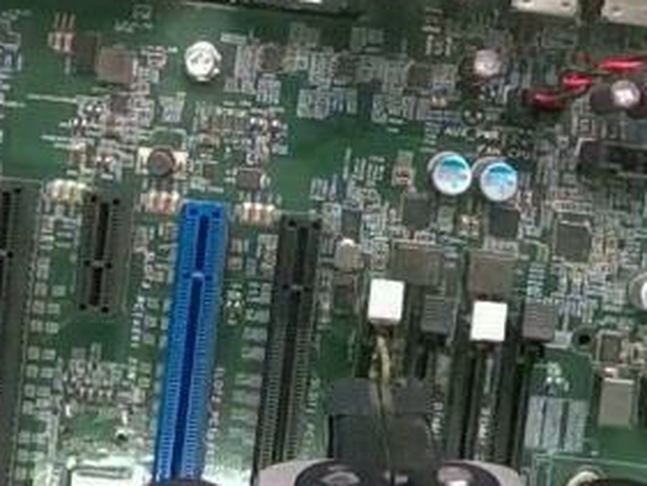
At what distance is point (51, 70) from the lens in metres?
0.19

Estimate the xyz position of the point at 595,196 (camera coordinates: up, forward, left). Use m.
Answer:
(0.010, 0.195, -0.059)

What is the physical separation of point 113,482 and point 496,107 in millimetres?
116

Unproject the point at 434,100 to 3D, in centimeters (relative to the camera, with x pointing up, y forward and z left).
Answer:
(3.1, 19.3, -2.4)

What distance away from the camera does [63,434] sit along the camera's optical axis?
20.2 cm

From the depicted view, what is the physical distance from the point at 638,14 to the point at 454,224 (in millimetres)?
57

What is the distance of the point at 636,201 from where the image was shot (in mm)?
195

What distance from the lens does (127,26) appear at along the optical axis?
19.1cm

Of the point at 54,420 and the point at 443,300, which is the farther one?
the point at 54,420

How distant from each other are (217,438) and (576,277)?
0.09m

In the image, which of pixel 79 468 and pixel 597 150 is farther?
pixel 79 468

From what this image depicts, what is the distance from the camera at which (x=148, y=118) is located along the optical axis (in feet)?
0.64

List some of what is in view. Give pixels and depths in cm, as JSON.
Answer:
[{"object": "motherboard", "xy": [565, 261], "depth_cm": 19.7}]

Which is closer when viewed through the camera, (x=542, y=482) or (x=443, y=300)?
(x=443, y=300)

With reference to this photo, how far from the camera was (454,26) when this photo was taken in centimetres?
19.0

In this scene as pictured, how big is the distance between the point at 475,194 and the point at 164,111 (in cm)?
6.9

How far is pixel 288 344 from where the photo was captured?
0.19 m

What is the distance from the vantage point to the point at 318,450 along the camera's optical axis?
0.660 ft
